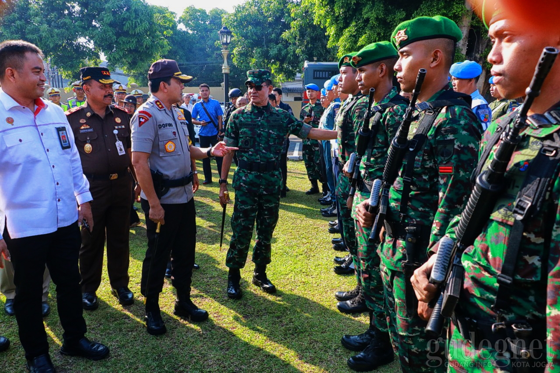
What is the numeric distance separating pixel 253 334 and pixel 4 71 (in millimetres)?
2941

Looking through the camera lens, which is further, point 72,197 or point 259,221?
point 259,221

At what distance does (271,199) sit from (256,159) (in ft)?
1.53

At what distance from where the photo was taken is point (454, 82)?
16.6 ft

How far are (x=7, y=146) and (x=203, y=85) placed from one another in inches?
304

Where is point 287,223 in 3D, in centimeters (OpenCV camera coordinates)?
(13, 65, 667)

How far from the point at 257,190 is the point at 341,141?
44.4 inches

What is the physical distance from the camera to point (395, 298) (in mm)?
2213

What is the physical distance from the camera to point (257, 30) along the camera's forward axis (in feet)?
101

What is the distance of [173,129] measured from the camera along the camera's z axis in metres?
3.53

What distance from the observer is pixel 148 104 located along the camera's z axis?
343cm

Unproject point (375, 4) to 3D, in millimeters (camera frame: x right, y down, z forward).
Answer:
(3102, -5907, 12391)

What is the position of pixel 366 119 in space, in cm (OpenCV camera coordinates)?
(72, -56, 318)

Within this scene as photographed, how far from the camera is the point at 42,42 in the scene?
20172mm

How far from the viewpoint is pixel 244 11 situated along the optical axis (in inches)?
1238

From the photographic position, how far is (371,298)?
311cm

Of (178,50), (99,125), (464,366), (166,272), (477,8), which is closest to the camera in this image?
(464,366)

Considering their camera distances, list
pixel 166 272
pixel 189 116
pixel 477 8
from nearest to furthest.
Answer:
pixel 477 8 < pixel 166 272 < pixel 189 116

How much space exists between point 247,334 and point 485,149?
2748 millimetres

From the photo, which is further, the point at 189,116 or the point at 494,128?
the point at 189,116

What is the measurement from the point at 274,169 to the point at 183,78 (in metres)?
1.33

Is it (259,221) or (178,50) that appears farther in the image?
(178,50)

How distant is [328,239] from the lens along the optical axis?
591 cm
